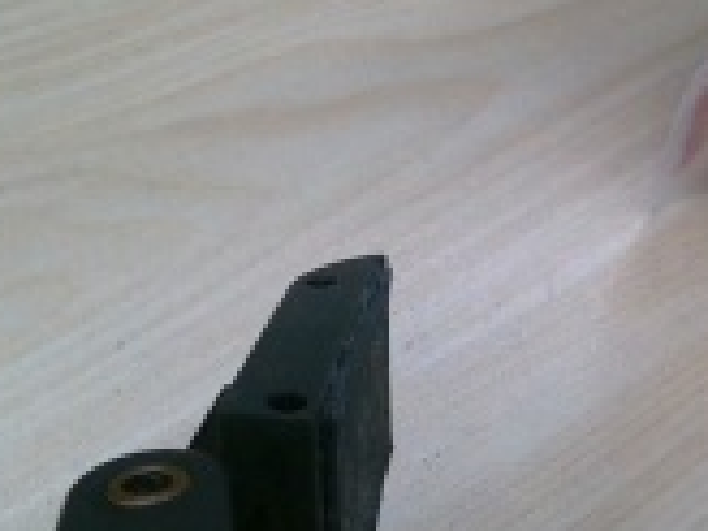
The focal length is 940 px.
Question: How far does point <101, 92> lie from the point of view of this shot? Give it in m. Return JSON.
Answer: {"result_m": 0.199}

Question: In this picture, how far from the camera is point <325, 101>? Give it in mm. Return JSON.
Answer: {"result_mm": 199}

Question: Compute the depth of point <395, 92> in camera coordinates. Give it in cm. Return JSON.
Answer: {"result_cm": 20.1}

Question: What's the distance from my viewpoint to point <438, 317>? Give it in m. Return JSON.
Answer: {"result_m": 0.168}

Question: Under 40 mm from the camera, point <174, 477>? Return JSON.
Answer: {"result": false}

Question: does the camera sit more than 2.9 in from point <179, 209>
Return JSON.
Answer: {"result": true}

